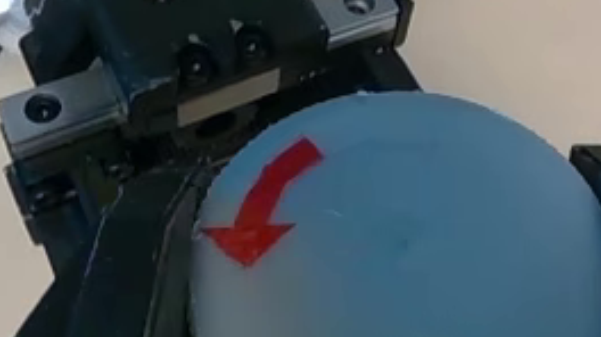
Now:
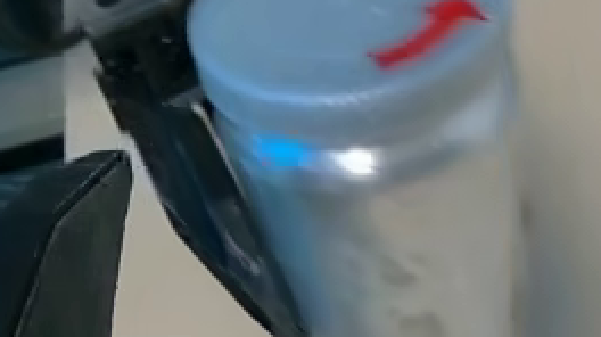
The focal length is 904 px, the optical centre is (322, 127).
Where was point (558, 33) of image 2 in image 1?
[480, 13]
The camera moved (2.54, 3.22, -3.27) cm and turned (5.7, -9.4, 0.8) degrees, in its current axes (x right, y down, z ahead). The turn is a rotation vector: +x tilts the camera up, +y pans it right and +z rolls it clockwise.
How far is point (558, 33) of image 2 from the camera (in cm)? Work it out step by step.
Same point in image 1: (480, 13)
Lens distortion: small
Corrected for the turn = (480, 13) rotated by (-5.7, 9.4, -0.8) degrees = (636, 97)
Disparity in x = 636 − 558 = 78 px
Pixels from centre = 636 − 322 = 314 px
Depth = (focal length × move right − pixels from centre × move ahead) / disparity = (904 × 2.54 − 314 × (-3.27)) / 78 = (2296.16 − (-1026.78)) / 78 = 3322.94 / 78 = 42.6 cm
